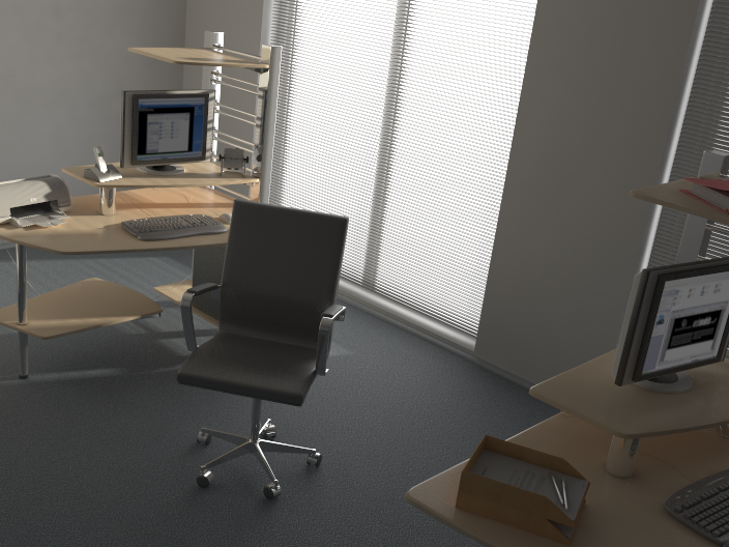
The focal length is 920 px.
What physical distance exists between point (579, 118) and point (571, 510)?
2.53 meters

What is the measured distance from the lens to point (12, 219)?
162 inches

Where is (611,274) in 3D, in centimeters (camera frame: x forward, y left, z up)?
(446, -119, 0)

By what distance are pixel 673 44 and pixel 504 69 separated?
0.93 metres

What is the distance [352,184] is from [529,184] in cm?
132

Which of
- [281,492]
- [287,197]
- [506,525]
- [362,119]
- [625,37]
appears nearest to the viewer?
[506,525]

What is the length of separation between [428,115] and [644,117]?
4.67 feet

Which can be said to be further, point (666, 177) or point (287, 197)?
point (287, 197)

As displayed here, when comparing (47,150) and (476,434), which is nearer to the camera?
(476,434)

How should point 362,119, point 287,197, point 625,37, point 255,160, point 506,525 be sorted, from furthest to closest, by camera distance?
point 287,197 > point 362,119 > point 255,160 > point 625,37 > point 506,525

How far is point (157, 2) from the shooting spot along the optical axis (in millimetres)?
6177

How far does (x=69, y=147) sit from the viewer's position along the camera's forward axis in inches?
237

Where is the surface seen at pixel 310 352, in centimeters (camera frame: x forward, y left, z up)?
(380, 23, -33)

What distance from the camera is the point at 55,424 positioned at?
156 inches

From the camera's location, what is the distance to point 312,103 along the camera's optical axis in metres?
5.76

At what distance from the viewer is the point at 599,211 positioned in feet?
14.6

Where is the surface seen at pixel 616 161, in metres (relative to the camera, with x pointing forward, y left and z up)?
(4.34, -1.18, 0.52)

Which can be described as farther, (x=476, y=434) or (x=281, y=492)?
(x=476, y=434)

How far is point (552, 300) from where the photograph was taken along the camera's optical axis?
471 centimetres

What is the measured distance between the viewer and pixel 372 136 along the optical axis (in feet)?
18.4

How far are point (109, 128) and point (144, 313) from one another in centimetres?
217

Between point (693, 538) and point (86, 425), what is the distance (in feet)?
8.52

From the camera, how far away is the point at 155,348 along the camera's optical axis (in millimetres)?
4782
